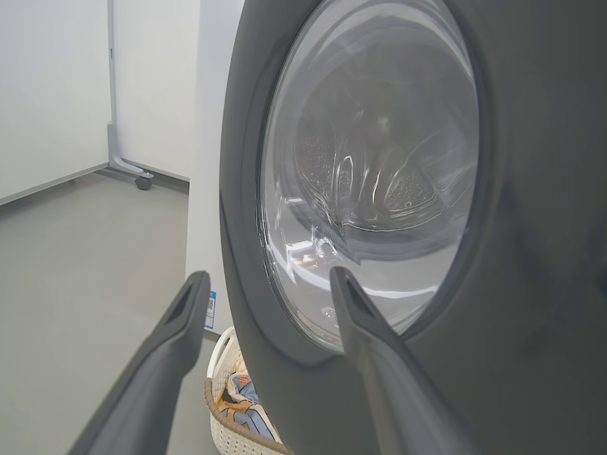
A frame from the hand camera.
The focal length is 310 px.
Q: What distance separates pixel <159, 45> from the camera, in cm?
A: 88.8 centimetres.
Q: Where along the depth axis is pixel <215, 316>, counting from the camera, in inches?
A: 24.3 inches.
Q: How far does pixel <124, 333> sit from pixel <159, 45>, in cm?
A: 82.2 centimetres.
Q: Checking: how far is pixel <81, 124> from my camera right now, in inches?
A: 36.8 inches.
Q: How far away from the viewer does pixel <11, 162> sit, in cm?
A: 77.1 centimetres.
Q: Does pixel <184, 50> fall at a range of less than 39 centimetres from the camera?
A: Nope.
